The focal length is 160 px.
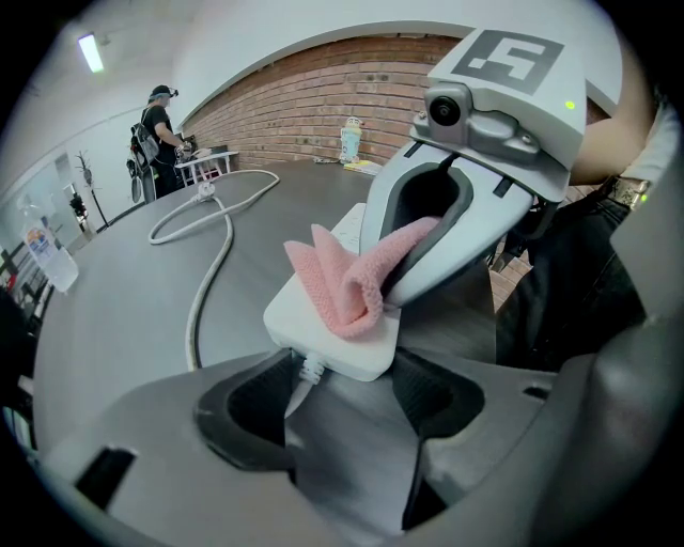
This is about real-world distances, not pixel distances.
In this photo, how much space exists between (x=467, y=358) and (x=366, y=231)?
0.138 m

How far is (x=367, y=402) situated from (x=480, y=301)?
0.555 ft

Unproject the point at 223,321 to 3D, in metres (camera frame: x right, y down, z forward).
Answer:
(-0.099, 0.042, 0.114)

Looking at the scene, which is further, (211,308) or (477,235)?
(211,308)

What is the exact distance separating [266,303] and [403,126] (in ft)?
2.853

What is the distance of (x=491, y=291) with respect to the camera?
17.0 cm

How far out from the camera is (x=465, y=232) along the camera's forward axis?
8.3 centimetres

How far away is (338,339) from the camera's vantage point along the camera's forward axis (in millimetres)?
89

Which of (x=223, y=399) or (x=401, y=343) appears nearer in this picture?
(x=223, y=399)

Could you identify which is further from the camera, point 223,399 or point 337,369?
point 337,369

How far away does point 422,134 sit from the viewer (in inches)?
3.99

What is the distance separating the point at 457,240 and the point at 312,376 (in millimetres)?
119

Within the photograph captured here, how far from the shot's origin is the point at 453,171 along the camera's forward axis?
0.300ft

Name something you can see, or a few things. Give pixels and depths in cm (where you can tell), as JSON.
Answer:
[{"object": "power strip", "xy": [321, 331], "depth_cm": 9.2}, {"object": "cloth", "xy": [347, 282]}]

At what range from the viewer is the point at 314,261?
0.124 m

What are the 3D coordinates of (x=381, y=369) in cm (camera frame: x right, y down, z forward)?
(2.1, 5.5, 8.1)

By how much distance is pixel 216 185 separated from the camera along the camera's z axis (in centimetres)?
37.4

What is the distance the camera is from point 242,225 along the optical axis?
21.9 centimetres
